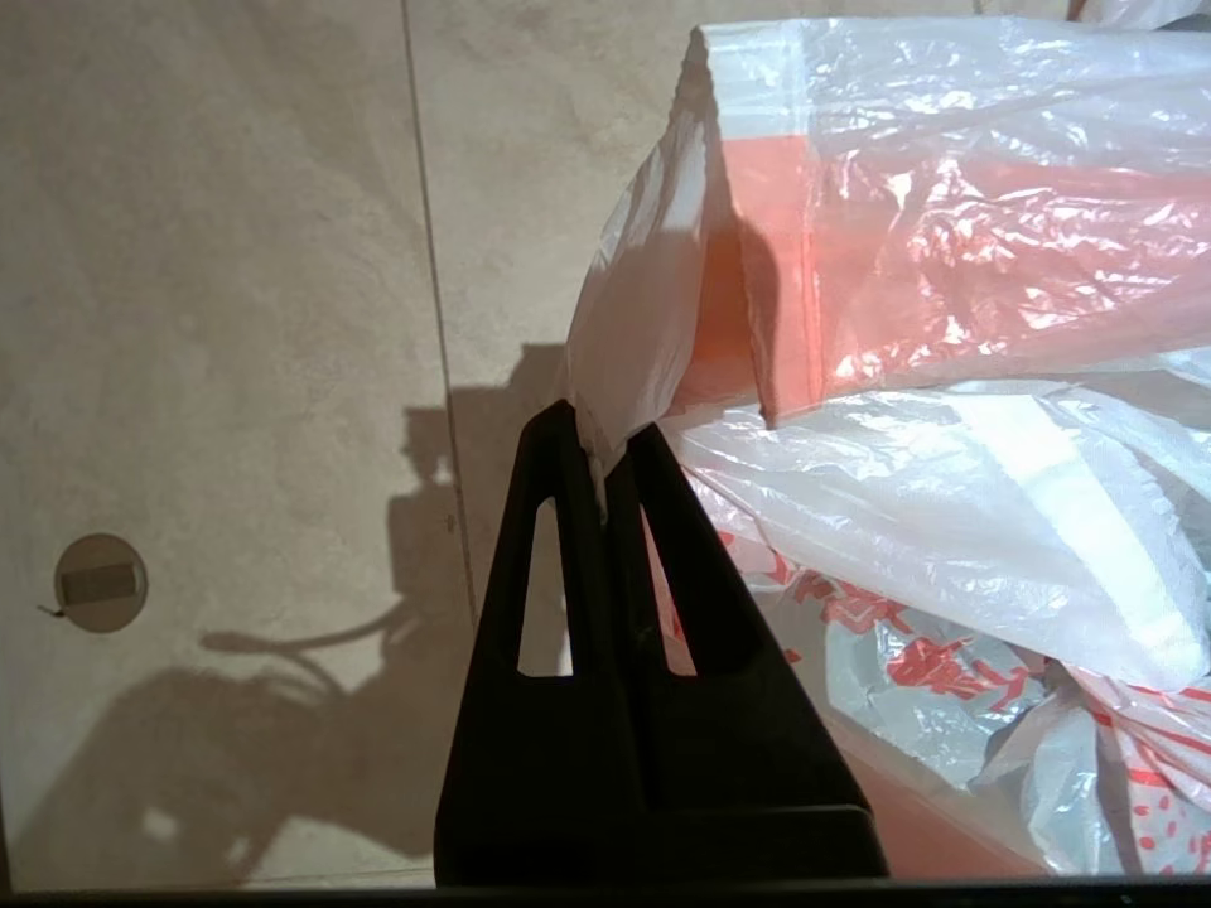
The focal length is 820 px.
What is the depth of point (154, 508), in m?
0.481
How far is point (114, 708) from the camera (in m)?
0.485
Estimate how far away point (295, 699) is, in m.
0.473
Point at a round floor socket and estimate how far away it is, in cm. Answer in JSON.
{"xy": [101, 582], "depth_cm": 48.4}
